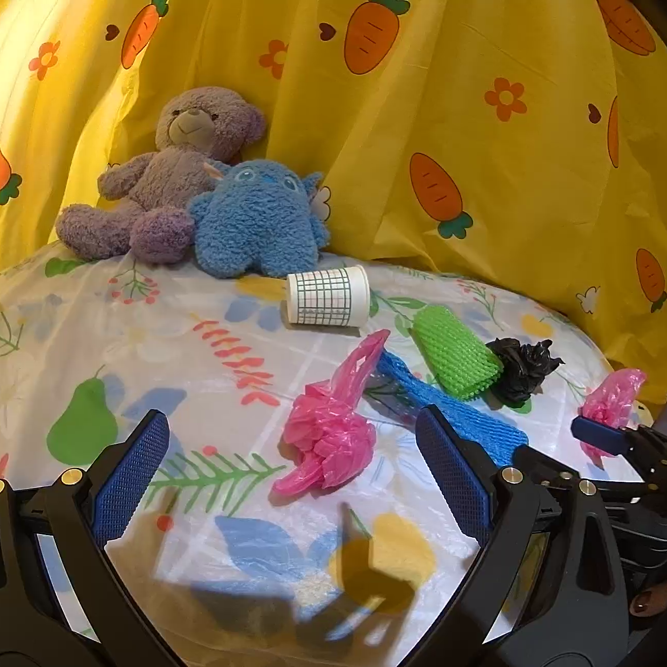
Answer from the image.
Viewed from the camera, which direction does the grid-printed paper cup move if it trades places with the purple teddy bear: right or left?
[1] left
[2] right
[1] left
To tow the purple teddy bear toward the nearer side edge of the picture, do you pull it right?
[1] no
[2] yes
[1] no
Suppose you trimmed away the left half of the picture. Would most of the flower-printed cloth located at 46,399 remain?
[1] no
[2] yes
[1] no
